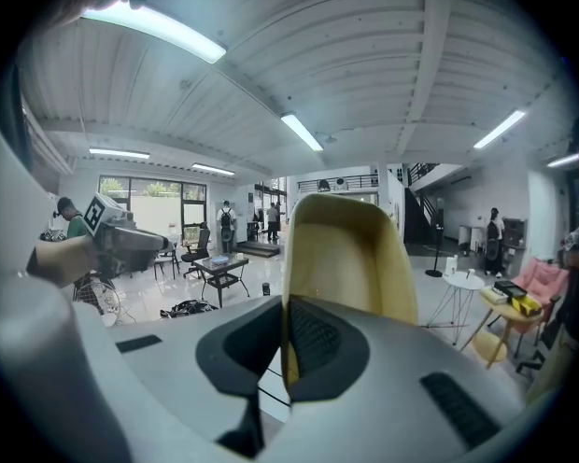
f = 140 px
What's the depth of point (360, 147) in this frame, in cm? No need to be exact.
276 cm or so.
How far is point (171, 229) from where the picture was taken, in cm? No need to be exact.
Roughly 336 cm.
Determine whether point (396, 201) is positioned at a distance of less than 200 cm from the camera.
No
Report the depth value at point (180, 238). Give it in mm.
Close to 4054 mm.
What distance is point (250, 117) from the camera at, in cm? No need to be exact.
Roughly 178 cm from the viewpoint.
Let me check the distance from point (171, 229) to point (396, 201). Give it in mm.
Close to 7734 mm.
